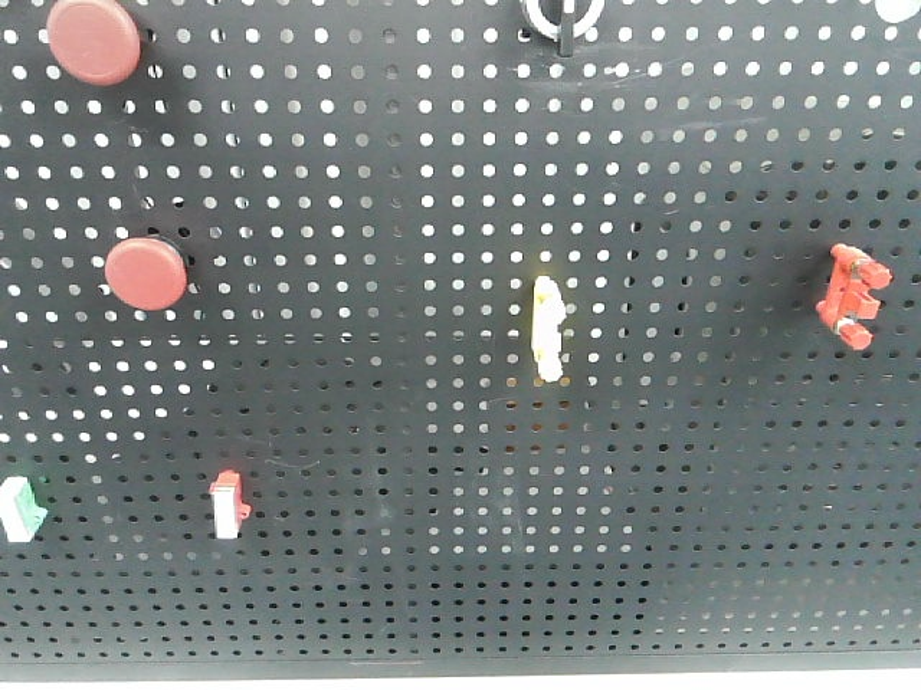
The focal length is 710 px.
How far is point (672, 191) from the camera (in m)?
0.37
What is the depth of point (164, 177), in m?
0.36
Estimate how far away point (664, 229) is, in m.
0.38
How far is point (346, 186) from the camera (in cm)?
36.1
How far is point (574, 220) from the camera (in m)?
0.37
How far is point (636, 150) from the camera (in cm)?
36.0
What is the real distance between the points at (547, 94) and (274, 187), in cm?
14.5
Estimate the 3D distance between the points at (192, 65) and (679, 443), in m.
0.34
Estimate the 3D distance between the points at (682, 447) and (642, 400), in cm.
4.6
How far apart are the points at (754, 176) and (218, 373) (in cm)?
31.3
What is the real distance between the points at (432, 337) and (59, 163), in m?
0.21
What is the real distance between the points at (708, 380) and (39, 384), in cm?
39.0
